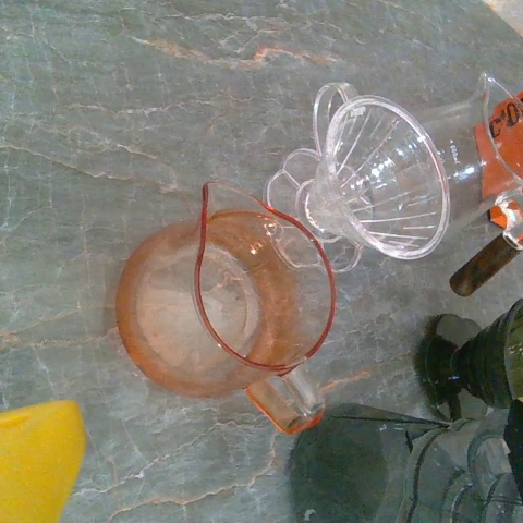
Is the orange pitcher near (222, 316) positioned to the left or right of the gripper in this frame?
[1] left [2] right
1
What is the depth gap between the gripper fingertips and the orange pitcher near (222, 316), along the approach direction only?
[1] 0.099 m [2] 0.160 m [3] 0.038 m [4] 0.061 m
2
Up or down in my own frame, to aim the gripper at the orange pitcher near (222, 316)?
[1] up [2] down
2
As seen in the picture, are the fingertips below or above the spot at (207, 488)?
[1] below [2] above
2
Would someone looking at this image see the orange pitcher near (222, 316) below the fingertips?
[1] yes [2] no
2
